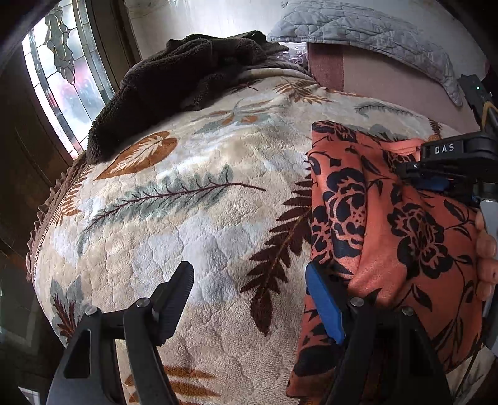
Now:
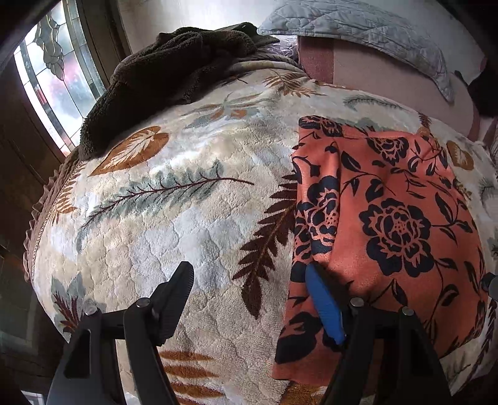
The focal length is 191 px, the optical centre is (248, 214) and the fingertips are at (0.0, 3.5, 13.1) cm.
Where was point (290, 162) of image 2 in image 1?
[304, 167]
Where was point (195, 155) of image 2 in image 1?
[204, 160]
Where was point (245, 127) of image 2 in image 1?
[256, 132]
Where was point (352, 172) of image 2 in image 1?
[373, 174]
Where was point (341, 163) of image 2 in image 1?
[362, 164]
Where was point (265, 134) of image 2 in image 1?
[276, 139]
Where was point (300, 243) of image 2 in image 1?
[316, 253]
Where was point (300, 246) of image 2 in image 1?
[316, 256]
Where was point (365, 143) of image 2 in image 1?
[379, 150]
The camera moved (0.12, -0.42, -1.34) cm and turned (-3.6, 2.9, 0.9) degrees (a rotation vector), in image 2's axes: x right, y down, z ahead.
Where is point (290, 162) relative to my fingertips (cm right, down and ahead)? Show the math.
Same point in image 1: (304, 167)
Lens distortion: small
Corrected for the turn = (304, 167) rotated by (3.6, -2.9, -0.9) degrees = (294, 154)
Shift in y = 154 - 162 = -8 px, too small to triangulate
Depth by eye ~ 22.3 cm
Right of the camera ~ 5.2 cm
Down from the camera ~ -6.3 cm
From the fingertips = (right, down, depth) - fingertips = (5.2, -6.3, 22.3) - (0.0, 3.5, 13.1) = (5.2, -9.8, 9.2) cm
Between the fingers? no
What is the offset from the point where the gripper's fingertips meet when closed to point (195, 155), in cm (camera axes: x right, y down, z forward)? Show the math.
Same point in image 1: (204, 160)
Lens distortion: small
Corrected for the turn = (204, 160) rotated by (3.6, -2.9, -0.9) degrees = (192, 147)
Shift in y = 147 - 155 = -8 px, too small to triangulate
Depth by eye ~ 23.7 cm
Right of the camera ~ -6.9 cm
Down from the camera ~ -7.7 cm
From the fingertips = (right, down, depth) - fingertips = (-6.9, -7.7, 23.7) - (0.0, 3.5, 13.1) = (-6.9, -11.2, 10.6) cm
Between the fingers? no
